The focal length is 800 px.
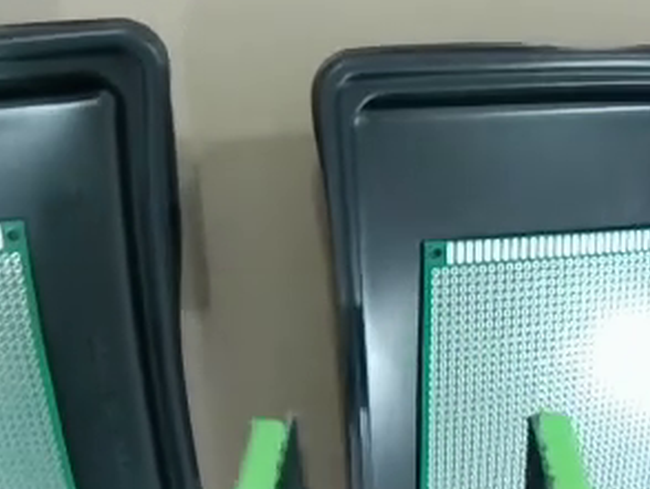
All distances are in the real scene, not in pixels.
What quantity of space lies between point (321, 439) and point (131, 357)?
0.179ft

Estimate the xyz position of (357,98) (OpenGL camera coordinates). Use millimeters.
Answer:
(6, 28, -151)

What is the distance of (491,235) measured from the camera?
0.20 meters

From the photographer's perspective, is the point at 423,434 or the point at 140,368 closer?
the point at 140,368

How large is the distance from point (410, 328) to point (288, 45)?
0.251 feet

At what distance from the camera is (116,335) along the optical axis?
0.18 meters

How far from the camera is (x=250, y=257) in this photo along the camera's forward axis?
0.623 feet

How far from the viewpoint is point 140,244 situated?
15.2 cm

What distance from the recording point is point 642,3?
0.638 ft

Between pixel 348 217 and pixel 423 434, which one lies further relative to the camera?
pixel 423 434

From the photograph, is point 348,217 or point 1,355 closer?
point 348,217

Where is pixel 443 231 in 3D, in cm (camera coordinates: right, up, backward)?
(2.9, 0.3, -19.6)

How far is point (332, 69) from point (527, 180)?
0.07 meters

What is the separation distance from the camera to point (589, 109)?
192 millimetres

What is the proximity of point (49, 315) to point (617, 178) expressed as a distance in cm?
14.8

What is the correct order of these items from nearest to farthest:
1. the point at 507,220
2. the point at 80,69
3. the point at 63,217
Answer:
the point at 80,69
the point at 63,217
the point at 507,220

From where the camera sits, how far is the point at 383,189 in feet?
0.62

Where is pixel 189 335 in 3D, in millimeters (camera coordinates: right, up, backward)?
(-33, -22, -191)

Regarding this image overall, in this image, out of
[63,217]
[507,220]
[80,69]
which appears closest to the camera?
[80,69]

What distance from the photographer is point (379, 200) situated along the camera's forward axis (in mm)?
190

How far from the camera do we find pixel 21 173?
172mm

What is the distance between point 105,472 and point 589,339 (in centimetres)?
13.5

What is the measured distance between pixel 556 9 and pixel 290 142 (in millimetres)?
76
